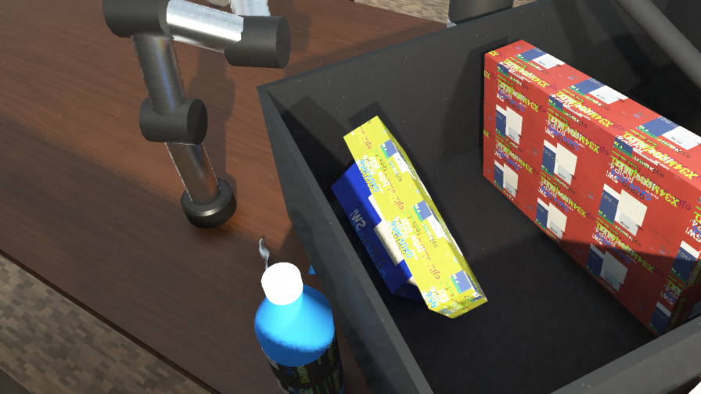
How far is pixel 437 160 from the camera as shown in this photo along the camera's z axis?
74.7cm

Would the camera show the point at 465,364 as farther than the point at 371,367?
Yes

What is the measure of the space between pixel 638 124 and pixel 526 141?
0.14 m

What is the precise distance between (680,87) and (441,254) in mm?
562

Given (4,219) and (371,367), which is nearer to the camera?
(371,367)

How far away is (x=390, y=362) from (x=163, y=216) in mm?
464

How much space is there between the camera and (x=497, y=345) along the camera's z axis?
0.56 m

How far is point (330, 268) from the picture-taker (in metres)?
0.50

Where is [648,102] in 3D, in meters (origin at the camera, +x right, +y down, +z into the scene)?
(0.472, -0.151, 0.803)

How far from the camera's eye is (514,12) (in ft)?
2.00

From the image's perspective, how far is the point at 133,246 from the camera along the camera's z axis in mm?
688

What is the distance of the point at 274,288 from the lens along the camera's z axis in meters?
0.38

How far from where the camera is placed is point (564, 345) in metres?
0.56

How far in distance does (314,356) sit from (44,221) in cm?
51.6

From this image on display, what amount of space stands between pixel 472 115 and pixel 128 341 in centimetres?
138.7

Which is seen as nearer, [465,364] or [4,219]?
[465,364]

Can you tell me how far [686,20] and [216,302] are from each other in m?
0.73

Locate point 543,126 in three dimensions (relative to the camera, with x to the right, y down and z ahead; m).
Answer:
(0.208, -0.076, 0.547)

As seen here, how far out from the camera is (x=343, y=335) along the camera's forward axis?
58.4cm

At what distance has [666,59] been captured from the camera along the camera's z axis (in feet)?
2.45

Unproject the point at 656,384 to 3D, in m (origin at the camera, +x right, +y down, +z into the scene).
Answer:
(0.261, 0.160, 0.433)

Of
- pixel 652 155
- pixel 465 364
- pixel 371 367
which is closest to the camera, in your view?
pixel 652 155

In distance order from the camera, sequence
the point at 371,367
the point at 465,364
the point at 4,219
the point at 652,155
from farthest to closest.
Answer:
the point at 4,219
the point at 465,364
the point at 371,367
the point at 652,155
